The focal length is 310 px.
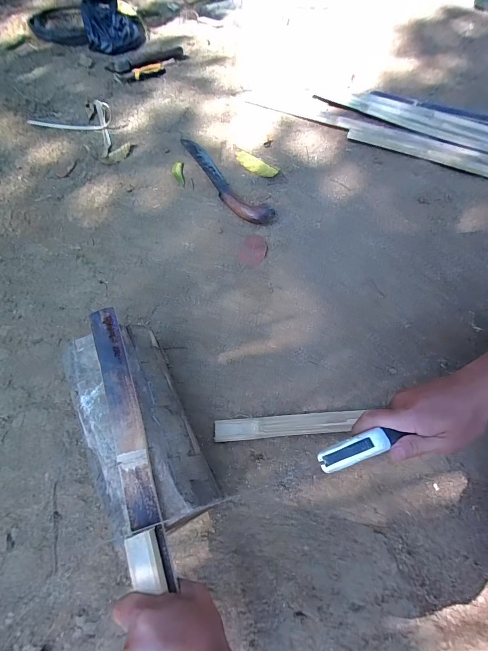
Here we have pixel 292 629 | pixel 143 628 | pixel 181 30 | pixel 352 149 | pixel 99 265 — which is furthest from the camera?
pixel 181 30

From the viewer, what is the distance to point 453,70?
3.322ft

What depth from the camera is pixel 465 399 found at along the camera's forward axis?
0.33 metres

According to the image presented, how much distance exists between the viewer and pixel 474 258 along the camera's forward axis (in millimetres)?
684

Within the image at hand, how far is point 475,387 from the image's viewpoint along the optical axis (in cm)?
33.6

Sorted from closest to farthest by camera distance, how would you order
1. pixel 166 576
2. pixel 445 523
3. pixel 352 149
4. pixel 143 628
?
pixel 143 628
pixel 166 576
pixel 445 523
pixel 352 149

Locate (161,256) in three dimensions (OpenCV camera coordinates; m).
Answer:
(-0.183, -0.152, 0.684)

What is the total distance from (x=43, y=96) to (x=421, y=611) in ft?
5.32

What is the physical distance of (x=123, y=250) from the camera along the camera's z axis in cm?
70.5

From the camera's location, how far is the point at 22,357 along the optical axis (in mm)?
580

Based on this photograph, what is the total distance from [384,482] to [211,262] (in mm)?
515

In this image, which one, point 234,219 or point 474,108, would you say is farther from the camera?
point 474,108

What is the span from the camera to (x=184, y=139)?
0.89 metres

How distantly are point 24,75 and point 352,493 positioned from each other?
1.66 m

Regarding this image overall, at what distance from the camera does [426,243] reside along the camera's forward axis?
699 millimetres

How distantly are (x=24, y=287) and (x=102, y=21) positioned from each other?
1292mm

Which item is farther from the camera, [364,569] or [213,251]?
[213,251]

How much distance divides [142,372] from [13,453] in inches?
10.55

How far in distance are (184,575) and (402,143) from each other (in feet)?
3.46

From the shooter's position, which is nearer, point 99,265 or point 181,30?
point 99,265

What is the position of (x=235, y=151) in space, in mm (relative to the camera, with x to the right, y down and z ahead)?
(-23, -449, 798)

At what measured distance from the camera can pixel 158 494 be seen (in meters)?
0.36

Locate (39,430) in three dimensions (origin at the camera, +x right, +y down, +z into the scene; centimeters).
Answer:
(-33.9, 17.5, 51.4)
